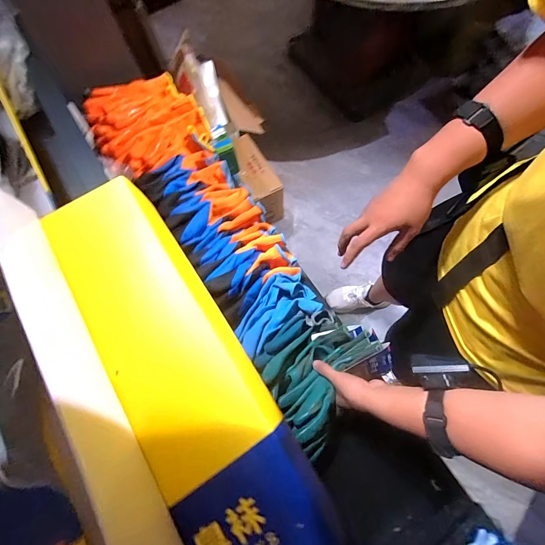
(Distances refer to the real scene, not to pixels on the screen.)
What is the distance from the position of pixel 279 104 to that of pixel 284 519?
1819mm

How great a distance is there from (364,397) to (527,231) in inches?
11.87

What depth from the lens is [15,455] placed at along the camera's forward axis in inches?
6.17

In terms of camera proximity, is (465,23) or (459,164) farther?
(465,23)

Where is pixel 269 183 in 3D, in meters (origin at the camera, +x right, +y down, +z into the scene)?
(-0.012, -0.372, 1.258)

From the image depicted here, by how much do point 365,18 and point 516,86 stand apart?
1443 mm

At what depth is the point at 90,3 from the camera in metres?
0.677

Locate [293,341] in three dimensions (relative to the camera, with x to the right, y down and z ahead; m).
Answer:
(0.038, 0.127, 0.566)

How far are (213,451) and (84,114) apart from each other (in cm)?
86.8

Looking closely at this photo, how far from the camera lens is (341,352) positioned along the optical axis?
0.559 metres

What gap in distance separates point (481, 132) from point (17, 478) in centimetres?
52.1

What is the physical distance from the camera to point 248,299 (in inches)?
23.08

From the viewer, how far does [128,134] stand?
0.708 metres

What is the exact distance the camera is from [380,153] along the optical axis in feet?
5.174

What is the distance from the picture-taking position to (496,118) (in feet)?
1.188

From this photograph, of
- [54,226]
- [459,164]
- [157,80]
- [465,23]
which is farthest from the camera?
[465,23]

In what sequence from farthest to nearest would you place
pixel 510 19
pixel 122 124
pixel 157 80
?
pixel 510 19 → pixel 157 80 → pixel 122 124

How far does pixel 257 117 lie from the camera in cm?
143.1

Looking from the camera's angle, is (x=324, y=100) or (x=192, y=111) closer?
(x=192, y=111)

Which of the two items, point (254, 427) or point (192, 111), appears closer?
point (254, 427)

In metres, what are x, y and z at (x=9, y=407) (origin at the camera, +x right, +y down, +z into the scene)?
(-0.144, 0.073, 0.166)

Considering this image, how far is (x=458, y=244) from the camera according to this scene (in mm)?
468

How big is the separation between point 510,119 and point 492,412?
0.342 metres
